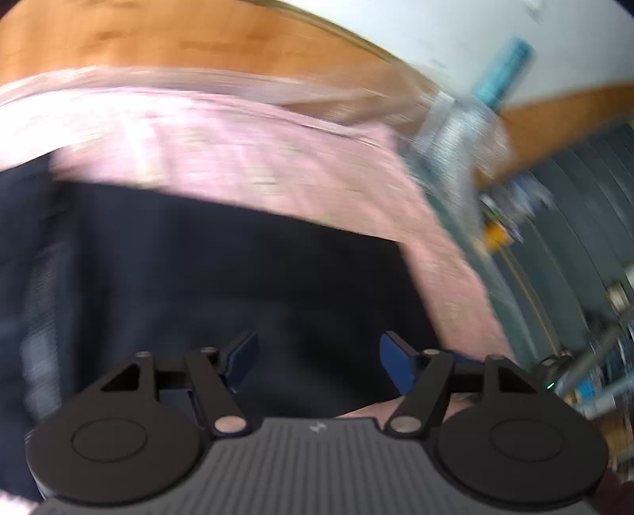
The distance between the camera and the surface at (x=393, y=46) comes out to 22 inches.
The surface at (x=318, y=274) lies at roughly 14 inches from the camera.
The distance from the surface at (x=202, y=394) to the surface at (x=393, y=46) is 31 inches.
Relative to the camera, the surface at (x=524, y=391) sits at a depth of 3 inches.
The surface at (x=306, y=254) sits 14 inches from the camera.
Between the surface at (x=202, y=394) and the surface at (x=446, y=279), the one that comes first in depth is the surface at (x=202, y=394).
